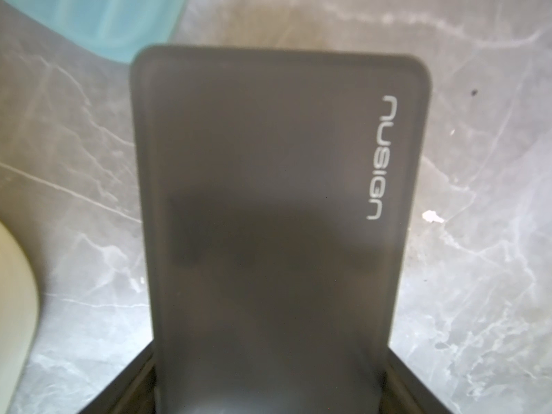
Does the surface at (179, 25) appear deeper in the image than the surface at (89, 349)? Reply YES or NO. NO
What's the depth of the surface at (34, 197) in this frame? Round it. About 10cm
Please report the distance between the lens and the surface at (516, 33). Round it. About 10cm
What is the depth value of the surface at (460, 345)? Round it. About 13cm
Give me the depth of the surface at (120, 201). Round it. About 10cm
depth of the surface at (523, 332)
Round it. About 13cm
